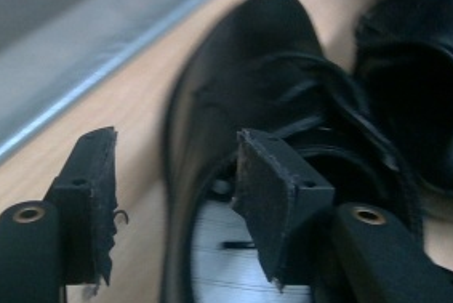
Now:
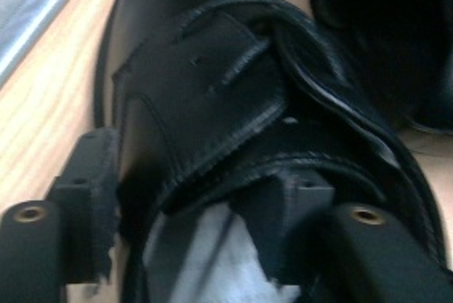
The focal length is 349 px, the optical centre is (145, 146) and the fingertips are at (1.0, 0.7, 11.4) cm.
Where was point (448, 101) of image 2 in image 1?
out of view
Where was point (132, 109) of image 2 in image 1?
[208, 115]
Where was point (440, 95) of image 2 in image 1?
[447, 161]
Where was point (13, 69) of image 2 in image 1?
[89, 93]
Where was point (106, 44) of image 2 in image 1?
[186, 74]
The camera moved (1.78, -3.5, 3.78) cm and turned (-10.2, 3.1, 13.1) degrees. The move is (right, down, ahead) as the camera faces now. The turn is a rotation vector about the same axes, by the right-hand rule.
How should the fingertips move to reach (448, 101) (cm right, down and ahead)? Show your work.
Match in image 1: out of view, so can't triangulate
Depth by eye ≈ 12.9 cm
Right of the camera = (x − centre x) × depth ÷ focal length = (448 − 145) × 12.9 ÷ 349 = 11.2 cm
Down from the camera = (y − centre y) × depth ÷ focal length = (101 − 146) × 12.9 ÷ 349 = -1.7 cm
From the fingertips = (right, down, depth) − fingertips = (11.2, -1.7, 12.9) − (1.0, 0.7, 11.4) = (10.2, -2.4, 1.5) cm
Between the fingers? no
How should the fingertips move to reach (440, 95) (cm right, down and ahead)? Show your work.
Match in image 1: (447, 161)
Lens distortion: small
Corrected for the turn = (447, 161) rotated by (10.2, -3.1, -13.1) degrees = (411, 34)
Shift in y = 34 − 95 = -61 px
Pixels from centre = 34 − 146 = -112 px
Depth = (focal length × move down − pixels from centre × move ahead) ÷ shift = (349 × (-3.5) − (-112) × 3.78) ÷ (-61) = (-1221.5 − (-423.36)) ÷ (-61) = -798.14 ÷ (-61) = 13.1 cm
Right of the camera = (x − centre x) × depth ÷ focal length = (440 − 145) × 13.1 ÷ 349 = 11.1 cm
Down from the camera = (y − centre y) × depth ÷ focal length = (95 − 146) × 13.1 ÷ 349 = -1.9 cm
From the fingertips = (right, down, depth) − fingertips = (11.1, -1.9, 13.1) − (1.0, 0.7, 11.4) = (10.1, -2.6, 1.7) cm
Between the fingers? no
